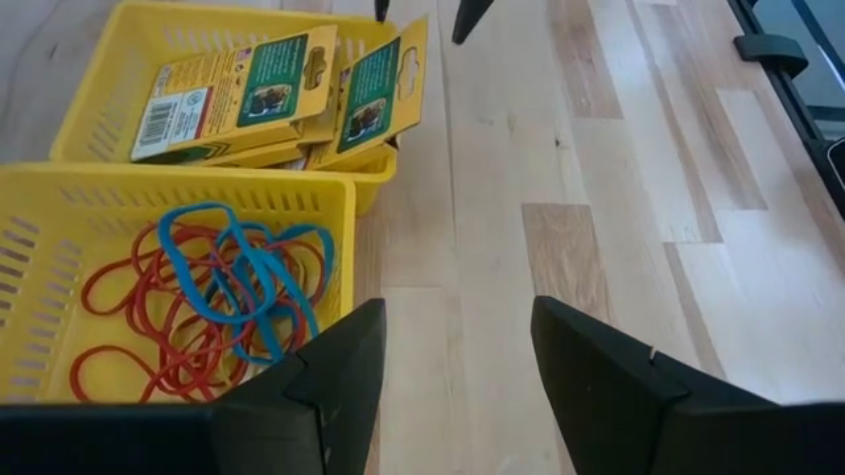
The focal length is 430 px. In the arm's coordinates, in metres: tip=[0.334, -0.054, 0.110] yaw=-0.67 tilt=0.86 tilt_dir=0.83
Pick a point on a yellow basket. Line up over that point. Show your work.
Yellow basket: pixel (77, 206)
Where the gripper would land: (426, 395)
Error right in the picture ≈ -0.170 m
Error up in the picture ≈ 0.075 m
Picture right, in the arm's axes = (cos(yaw), sin(yaw)) = (cos(-0.67), sin(-0.67)) = (0.784, -0.621)
Picture up, in the arm's axes = (-sin(yaw), cos(yaw)) = (0.621, 0.784)
Move = error right × picture right + error up × picture up = -0.170 × (0.784, -0.621) + 0.075 × (0.621, 0.784) = (-0.087, 0.164) m
Goal = tip + move = (0.334, -0.054) + (-0.087, 0.164) = (0.247, 0.110) m
Distance to move = √((-0.087)² + 0.164²) = 0.186 m
Lined up to begin with (within 0.02 m)? 0.186 ≥ 0.02, so no
